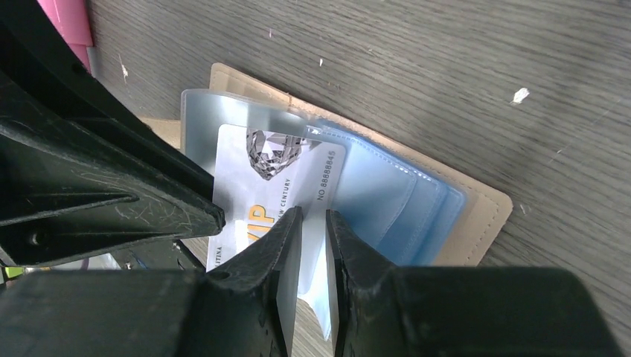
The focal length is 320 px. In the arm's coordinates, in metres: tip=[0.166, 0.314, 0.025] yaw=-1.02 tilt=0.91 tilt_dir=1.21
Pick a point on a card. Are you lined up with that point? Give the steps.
Card: at (261, 187)
Going straight down, the gripper lands at: (311, 215)
Error right in the picture ≈ -0.014 m
Error up in the picture ≈ 0.015 m
Picture right, in the arm's axes = (cos(yaw), sin(yaw)) = (cos(-1.02), sin(-1.02)) = (0.523, -0.852)
Picture up, in the arm's axes = (-sin(yaw), cos(yaw)) = (0.852, 0.523)
Move = error right × picture right + error up × picture up = -0.014 × (0.523, -0.852) + 0.015 × (0.852, 0.523) = (0.005, 0.020) m
Target = tip + move = (0.166, 0.314) + (0.005, 0.020) = (0.171, 0.334) m
Distance to move = √(0.005² + 0.020²) = 0.021 m
Lined up (within 0.02 m)? 0.021 ≥ 0.02, so no
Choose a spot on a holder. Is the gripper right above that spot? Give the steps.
Holder: at (476, 224)
Going straight down, the gripper lands at: (311, 215)
Error right in the picture ≈ 0.068 m
Error up in the picture ≈ 0.008 m (as if seen from straight overhead; perspective puts the point's pixel below the landing spot)
Picture right, in the arm's axes = (cos(yaw), sin(yaw)) = (cos(-1.02), sin(-1.02)) = (0.523, -0.852)
Picture up, in the arm's axes = (-sin(yaw), cos(yaw)) = (0.852, 0.523)
Move = error right × picture right + error up × picture up = 0.068 × (0.523, -0.852) + 0.008 × (0.852, 0.523) = (0.042, -0.054) m
Target = tip + move = (0.166, 0.314) + (0.042, -0.054) = (0.208, 0.260) m
Distance to move = √(0.042² + (-0.054)²) = 0.068 m
Lined up (within 0.02 m)? 0.068 ≥ 0.02, so no
